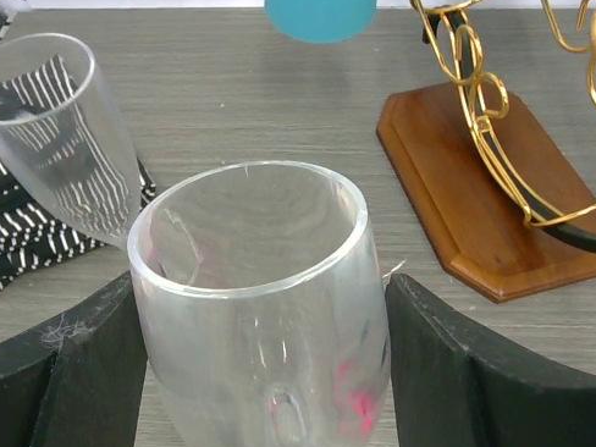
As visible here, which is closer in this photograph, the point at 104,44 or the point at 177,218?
the point at 177,218

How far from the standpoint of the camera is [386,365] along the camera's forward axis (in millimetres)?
135

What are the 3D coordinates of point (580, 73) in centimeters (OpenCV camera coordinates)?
(27.9, -14.7, 48.4)

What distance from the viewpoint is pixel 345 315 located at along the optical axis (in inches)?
4.61

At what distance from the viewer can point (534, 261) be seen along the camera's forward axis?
0.35 m

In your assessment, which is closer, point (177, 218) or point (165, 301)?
point (165, 301)

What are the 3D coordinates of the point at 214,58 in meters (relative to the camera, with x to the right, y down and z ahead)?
(-0.089, -0.175, 0.506)

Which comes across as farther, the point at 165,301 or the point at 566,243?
the point at 566,243

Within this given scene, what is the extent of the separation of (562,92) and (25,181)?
1.545ft

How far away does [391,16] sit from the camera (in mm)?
539

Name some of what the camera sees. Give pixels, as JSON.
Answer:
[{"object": "clear wine glass", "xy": [261, 325]}, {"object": "clear flute", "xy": [54, 144]}]

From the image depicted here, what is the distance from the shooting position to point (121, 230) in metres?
0.26

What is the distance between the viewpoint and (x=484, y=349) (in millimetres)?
91

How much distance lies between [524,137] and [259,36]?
0.950ft

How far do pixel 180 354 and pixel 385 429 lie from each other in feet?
0.76

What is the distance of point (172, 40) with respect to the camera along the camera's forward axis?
522 millimetres

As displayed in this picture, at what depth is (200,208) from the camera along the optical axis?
152mm

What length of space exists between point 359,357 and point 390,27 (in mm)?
482
